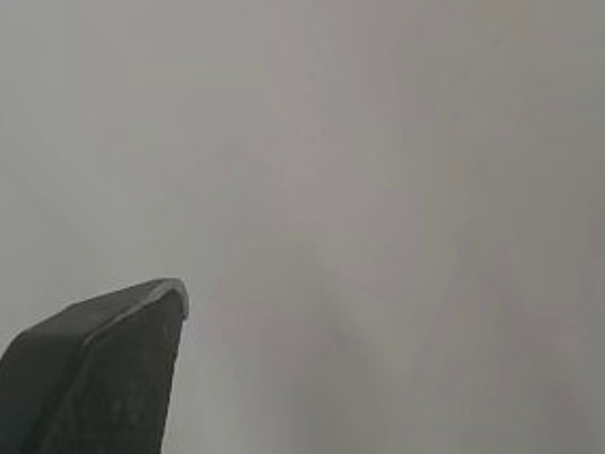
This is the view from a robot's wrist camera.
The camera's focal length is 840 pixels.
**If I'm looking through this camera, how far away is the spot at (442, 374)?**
It's 0.149 meters away.

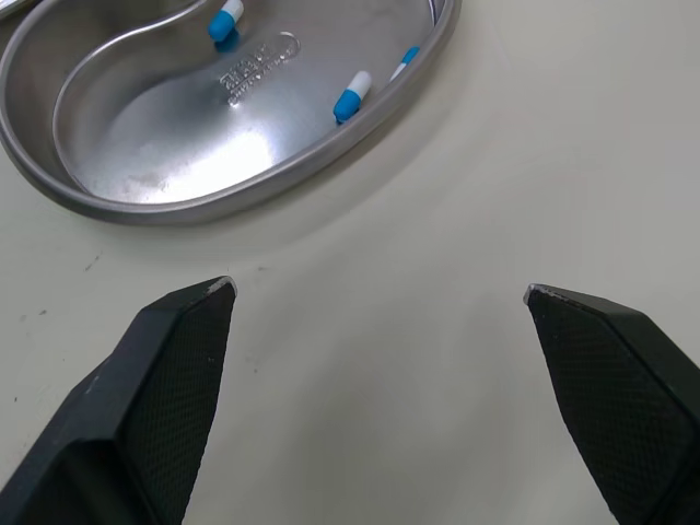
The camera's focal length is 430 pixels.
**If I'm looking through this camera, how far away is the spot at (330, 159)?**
It's 0.136 meters away.

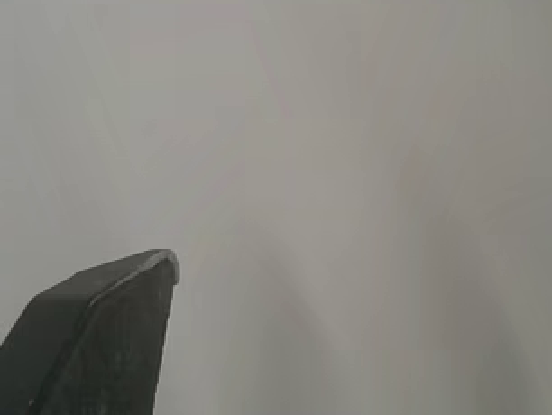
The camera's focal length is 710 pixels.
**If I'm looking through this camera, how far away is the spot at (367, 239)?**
It's 0.148 meters away.

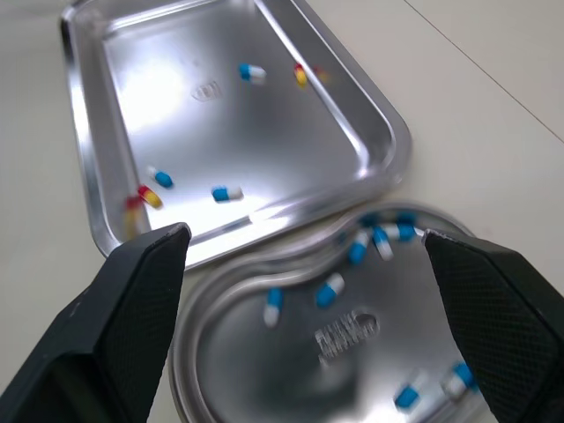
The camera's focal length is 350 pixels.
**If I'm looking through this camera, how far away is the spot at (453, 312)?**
It's 0.087 meters away.

